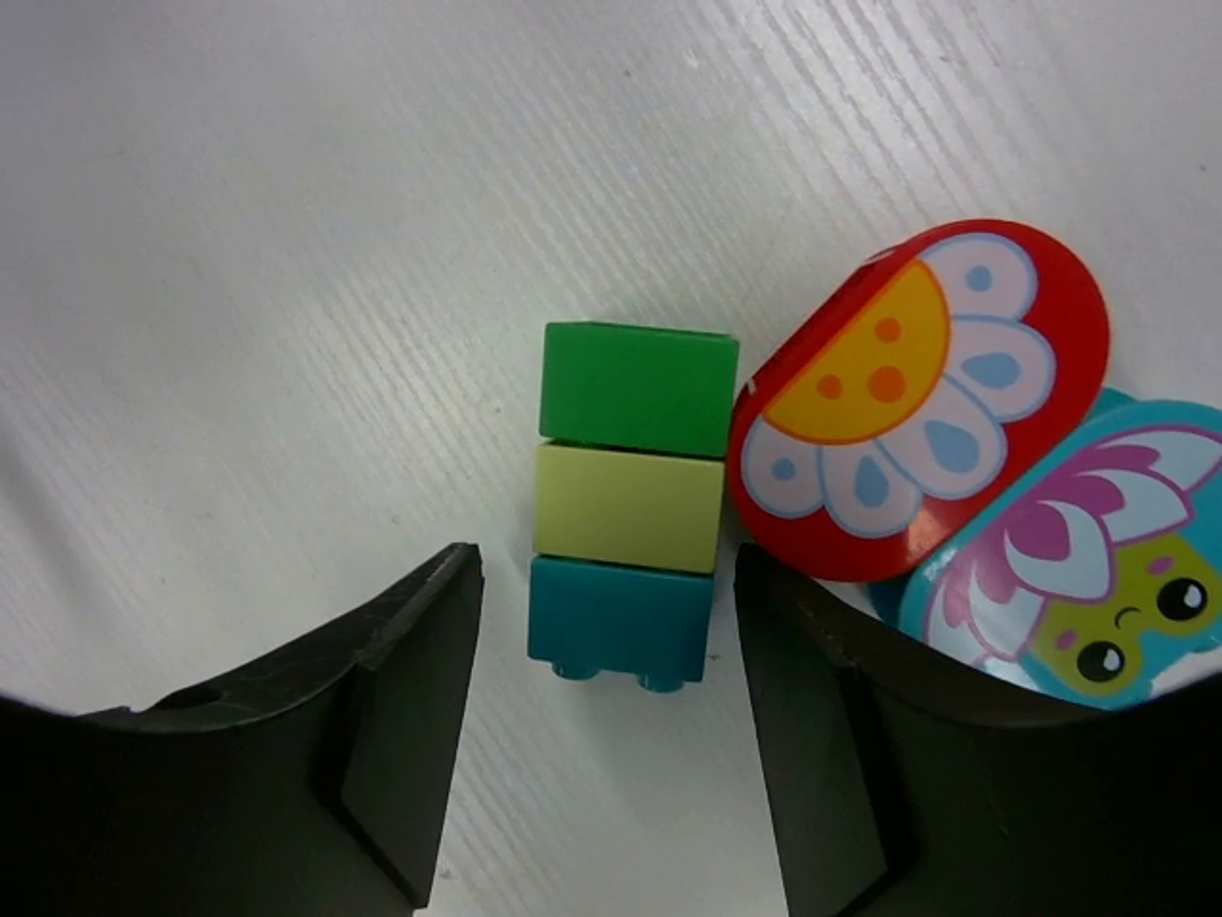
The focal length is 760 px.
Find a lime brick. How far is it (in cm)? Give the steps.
Pixel: (613, 507)
Opposite edges: (536, 498), (718, 518)
Size in pixels = √((718 − 536)² + (518 − 498)²) = 183 px
Real size ≈ 3.1 cm
Distance from the camera = focal length × real size / size in pixels = 760 × 3.1 / 183 = 12.9 cm
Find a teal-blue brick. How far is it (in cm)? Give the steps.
Pixel: (600, 616)
Opposite edges: (529, 614), (707, 636)
Size in pixels = √((707 − 529)² + (636 − 614)²) = 179 px
Real size ≈ 3.1 cm
Distance from the camera = focal length × real size / size in pixels = 760 × 3.1 / 179 = 13.2 cm
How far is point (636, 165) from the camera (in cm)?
14.6
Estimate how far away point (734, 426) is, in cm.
12.1
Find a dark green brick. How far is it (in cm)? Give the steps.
Pixel: (652, 390)
Opposite edges: (543, 379), (733, 398)
Size in pixels = √((733 − 543)² + (398 − 379)²) = 191 px
Real size ≈ 3.1 cm
Distance from the camera = focal length × real size / size in pixels = 760 × 3.1 / 191 = 12.3 cm
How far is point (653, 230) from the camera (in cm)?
14.7
